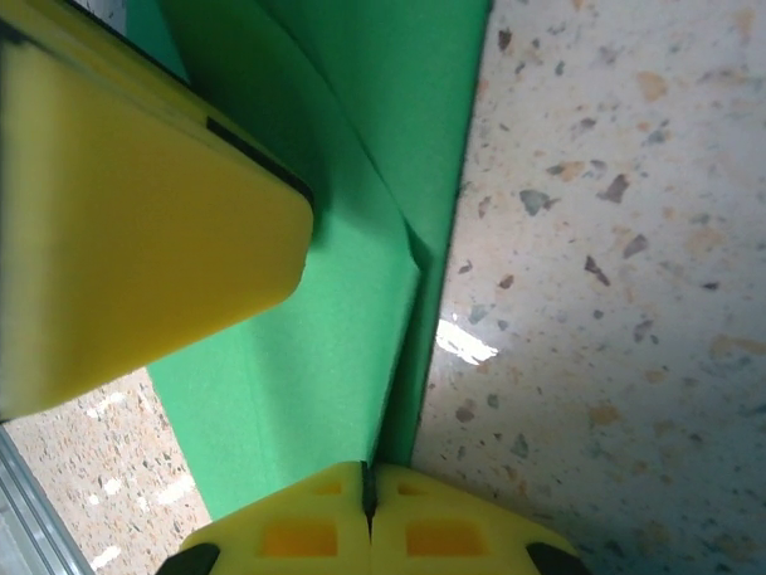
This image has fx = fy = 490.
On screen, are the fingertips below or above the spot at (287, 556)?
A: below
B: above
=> B
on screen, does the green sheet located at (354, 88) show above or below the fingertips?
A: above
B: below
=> A
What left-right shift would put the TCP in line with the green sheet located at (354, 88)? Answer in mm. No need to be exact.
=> 3 mm to the left
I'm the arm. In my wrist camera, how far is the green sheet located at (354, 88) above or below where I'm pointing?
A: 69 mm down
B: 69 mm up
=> B
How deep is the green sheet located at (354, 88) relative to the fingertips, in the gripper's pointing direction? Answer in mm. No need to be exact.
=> 16 mm
